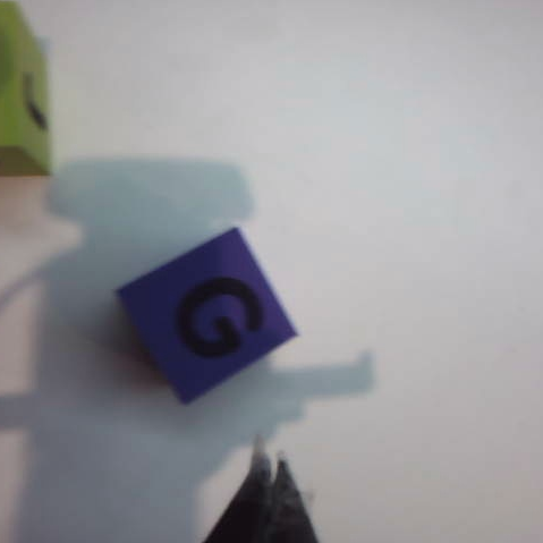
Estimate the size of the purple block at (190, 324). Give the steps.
True size ≈ 5.0 cm
Opposite edges: (147, 349), (267, 281)
Size in the image = sqrt((267 - 147)^2 + (349 - 281)^2) = 138 px
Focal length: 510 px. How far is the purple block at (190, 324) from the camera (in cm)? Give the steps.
Depth = focal length * true size / size in the image = 510 * 5.0 / 138 = 18.5 cm
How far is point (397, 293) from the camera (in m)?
0.27
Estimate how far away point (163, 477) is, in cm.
23.8
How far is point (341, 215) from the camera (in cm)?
26.4
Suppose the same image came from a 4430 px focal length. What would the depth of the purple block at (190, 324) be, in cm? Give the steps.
Depth = focal length * true size / size in the image = 4430 * 5.0 / 138 = 160.5 cm
